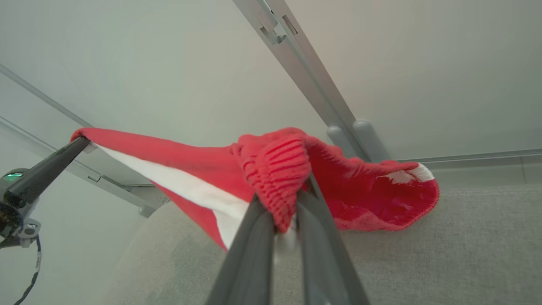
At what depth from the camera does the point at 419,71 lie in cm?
36.2

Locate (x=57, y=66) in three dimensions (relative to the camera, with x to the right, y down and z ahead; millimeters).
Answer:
(-662, -268, 728)

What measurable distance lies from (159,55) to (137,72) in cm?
11.9

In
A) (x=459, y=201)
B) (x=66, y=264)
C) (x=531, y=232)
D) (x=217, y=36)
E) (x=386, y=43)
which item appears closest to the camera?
(x=531, y=232)

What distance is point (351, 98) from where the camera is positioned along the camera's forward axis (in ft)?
1.488

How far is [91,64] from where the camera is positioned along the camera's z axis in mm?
661

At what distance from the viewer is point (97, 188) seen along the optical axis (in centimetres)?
88.8

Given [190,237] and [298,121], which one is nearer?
[190,237]

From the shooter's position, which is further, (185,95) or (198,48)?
(185,95)

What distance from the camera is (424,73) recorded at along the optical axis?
362 millimetres

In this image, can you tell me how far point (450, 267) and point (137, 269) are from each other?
497 millimetres

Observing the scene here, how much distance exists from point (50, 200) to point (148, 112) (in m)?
0.442

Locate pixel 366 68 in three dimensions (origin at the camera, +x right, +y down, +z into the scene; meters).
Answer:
(0.160, -0.141, 0.393)

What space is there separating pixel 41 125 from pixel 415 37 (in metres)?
1.298

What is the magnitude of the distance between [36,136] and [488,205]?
1.349 metres

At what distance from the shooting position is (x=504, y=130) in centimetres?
38.4

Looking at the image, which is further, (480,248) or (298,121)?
(298,121)

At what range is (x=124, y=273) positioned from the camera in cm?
48.2

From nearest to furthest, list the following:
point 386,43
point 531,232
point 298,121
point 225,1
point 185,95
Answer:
point 531,232 → point 386,43 → point 225,1 → point 298,121 → point 185,95

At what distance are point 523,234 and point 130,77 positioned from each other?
798mm

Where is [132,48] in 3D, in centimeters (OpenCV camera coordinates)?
(-32.5, -24.5, 55.6)

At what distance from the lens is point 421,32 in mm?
318

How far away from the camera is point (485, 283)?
0.569ft
